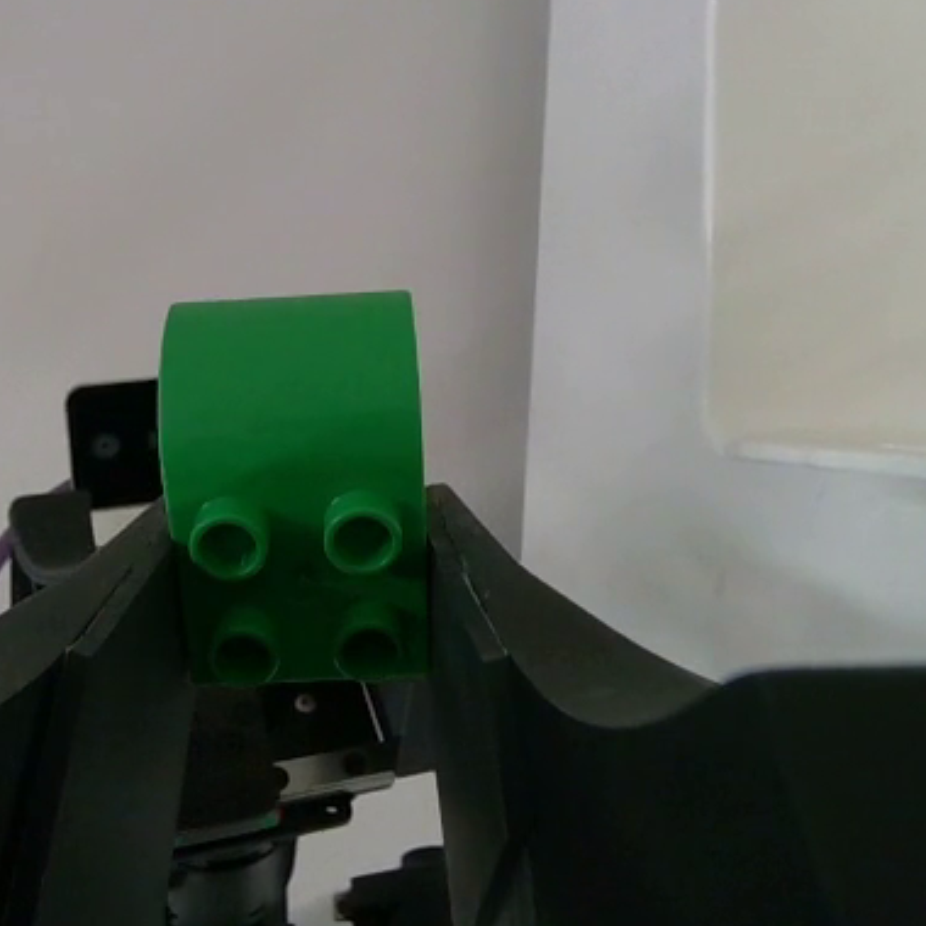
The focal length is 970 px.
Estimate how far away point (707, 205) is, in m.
0.27
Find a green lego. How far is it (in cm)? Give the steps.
Location: (291, 444)
Opposite edges: (282, 301), (304, 678)
Span in the image = √((304 − 282)² + (678 − 301)²) = 378 px
Actual span ≈ 4.7 cm
Depth = focal length × actual span ÷ span in the image = 970 × 4.7 ÷ 378 = 12.1 cm
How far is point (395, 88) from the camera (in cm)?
75.1
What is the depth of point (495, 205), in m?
0.77
